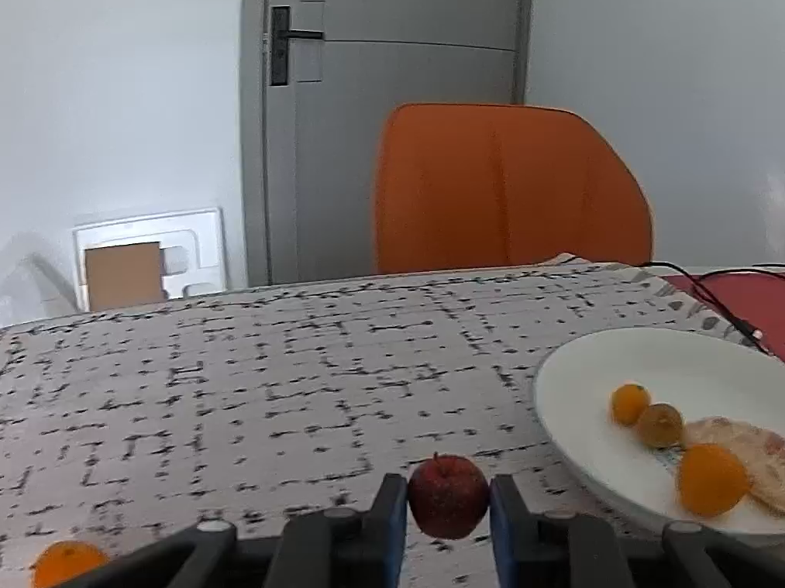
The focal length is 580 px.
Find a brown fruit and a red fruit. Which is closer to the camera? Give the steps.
Brown fruit: at (657, 427), depth ≈ 31.3 cm
Red fruit: at (446, 490), depth ≈ 13.3 cm
Depths: 13.3 < 31.3
Closer: red fruit
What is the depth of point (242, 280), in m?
1.694
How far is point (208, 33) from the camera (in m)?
1.335
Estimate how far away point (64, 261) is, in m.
1.447
